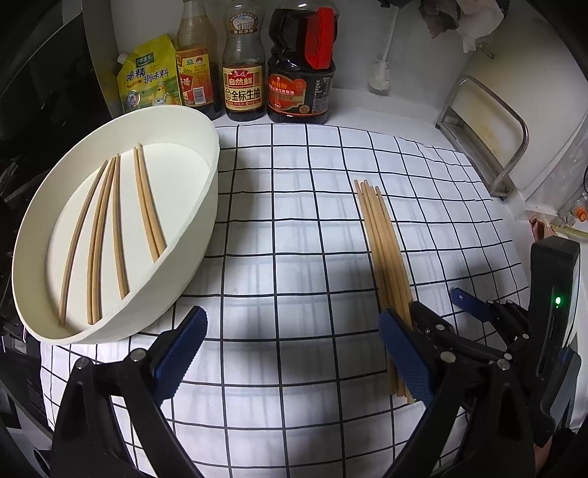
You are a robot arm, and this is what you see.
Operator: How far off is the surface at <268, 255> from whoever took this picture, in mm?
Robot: Approximately 209 mm.
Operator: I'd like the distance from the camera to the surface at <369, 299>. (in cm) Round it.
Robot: Roughly 20 cm from the viewpoint.
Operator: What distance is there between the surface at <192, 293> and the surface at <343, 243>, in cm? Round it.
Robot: Looks like 15 cm.
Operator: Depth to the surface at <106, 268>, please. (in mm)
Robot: Approximately 161 mm.
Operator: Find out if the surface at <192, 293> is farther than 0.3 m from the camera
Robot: no
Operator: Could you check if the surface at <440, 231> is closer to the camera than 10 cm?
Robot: no
